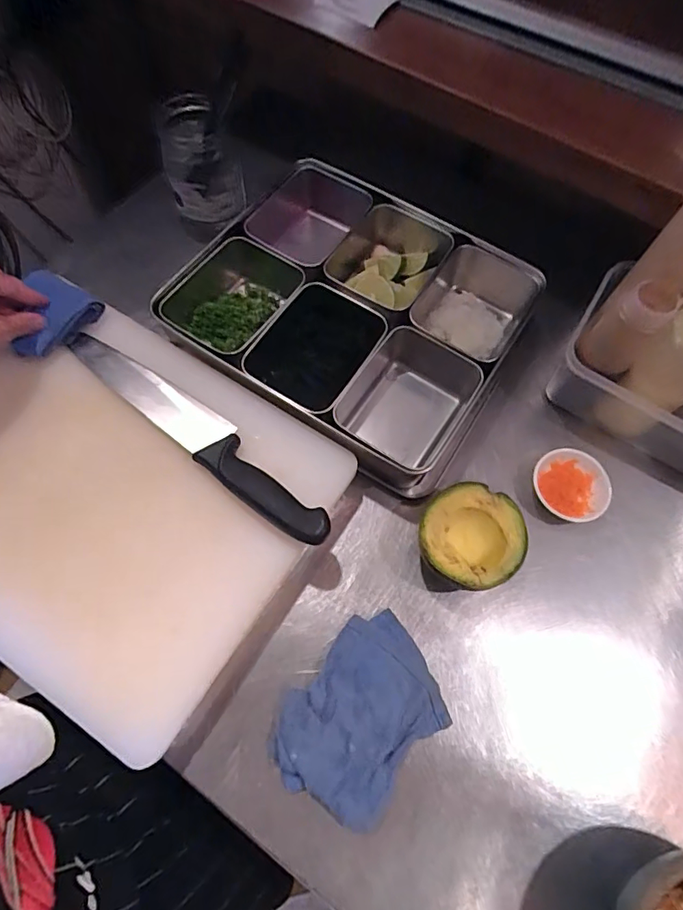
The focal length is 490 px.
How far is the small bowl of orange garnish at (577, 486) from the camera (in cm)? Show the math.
Endpoints: (532, 487), (612, 487)
Real span ≈ 8.0 cm
Span in pixels = 612 - 532 = 80 px
Depth = focal length · real span / span in pixels = 490 · 8.0 / 80 = 49.0 cm
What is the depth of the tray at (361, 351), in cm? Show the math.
Endpoints: (175, 273), (466, 438)
Real span ≈ 37.6 cm
Span in pixels = √((466 - 175)² + (438 - 273)²) = 335 px
Depth = focal length · real span / span in pixels = 490 · 37.6 / 335 = 55.0 cm
